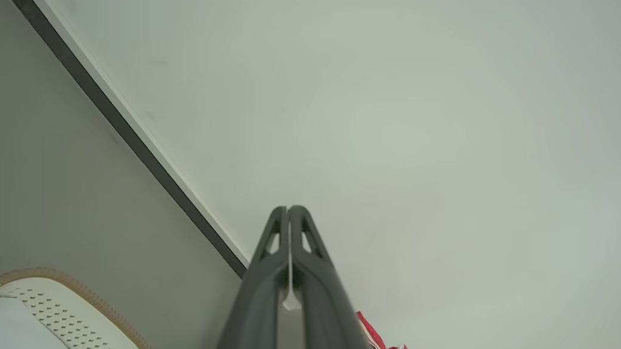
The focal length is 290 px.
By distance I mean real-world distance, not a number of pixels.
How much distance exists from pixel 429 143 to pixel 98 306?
680 millimetres

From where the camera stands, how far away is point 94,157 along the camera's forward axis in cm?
57.6

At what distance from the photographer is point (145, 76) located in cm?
60.2

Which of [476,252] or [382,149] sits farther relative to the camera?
[476,252]

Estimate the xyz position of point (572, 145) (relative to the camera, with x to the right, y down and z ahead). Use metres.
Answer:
(0.577, -0.063, 0.682)

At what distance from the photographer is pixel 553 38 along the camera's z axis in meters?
0.575

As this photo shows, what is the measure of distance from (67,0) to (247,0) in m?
0.356

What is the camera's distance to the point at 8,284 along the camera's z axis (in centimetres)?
26.5

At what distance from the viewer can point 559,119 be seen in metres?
0.652

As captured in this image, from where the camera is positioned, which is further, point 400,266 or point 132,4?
point 400,266

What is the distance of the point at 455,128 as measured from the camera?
663 mm

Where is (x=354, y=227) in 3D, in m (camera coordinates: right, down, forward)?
(0.121, 0.146, 0.808)

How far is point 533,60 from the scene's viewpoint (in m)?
0.595

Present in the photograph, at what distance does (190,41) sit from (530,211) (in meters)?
0.892

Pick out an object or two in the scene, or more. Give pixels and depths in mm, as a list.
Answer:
- basket (78, 335): 361 mm

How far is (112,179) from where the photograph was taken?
0.598 metres

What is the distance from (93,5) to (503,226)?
1.067 metres

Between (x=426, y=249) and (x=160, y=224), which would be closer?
(x=160, y=224)
